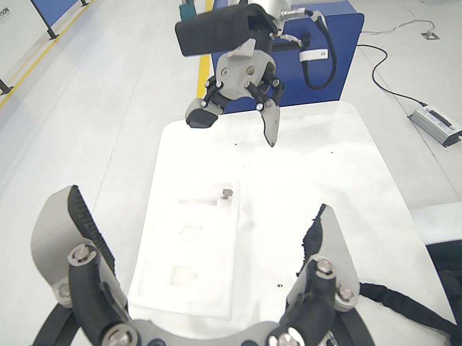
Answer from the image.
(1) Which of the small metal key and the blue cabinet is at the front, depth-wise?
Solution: The small metal key
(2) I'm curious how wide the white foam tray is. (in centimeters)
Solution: Approximately 18.0 centimetres
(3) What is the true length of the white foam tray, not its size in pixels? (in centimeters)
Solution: Approximately 29.0 centimetres
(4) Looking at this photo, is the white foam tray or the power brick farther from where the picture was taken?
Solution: The power brick
